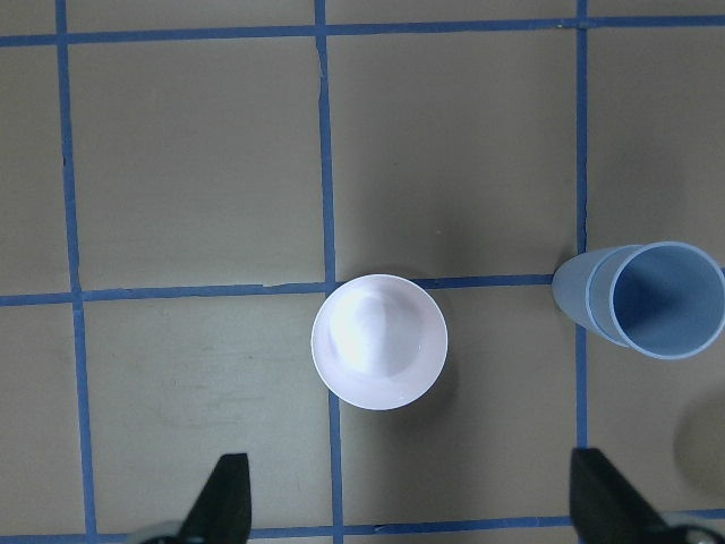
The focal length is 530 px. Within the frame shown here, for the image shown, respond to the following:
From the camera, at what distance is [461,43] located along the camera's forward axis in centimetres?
47.1

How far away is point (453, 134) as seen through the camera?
1.565 feet

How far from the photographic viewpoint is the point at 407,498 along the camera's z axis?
1.644 feet

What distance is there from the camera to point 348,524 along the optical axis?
1.641 feet

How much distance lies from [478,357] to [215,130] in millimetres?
315

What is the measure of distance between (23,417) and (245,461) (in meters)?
0.465

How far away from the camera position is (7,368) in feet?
1.584

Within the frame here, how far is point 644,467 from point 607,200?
0.257 m

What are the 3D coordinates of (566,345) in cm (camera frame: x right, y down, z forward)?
(18.1, 6.9, 49.3)

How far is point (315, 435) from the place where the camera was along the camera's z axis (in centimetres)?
49.4

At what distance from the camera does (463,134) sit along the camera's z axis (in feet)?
1.565

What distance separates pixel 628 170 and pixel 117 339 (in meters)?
0.490

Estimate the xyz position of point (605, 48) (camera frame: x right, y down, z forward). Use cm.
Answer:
(20.9, -19.9, 47.2)

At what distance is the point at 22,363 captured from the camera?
0.483 metres

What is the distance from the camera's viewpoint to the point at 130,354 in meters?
0.484

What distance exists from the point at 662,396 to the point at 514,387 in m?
0.141

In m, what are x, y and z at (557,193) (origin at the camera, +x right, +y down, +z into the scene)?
(0.169, -0.071, 0.482)

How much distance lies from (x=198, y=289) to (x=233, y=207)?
0.081 meters
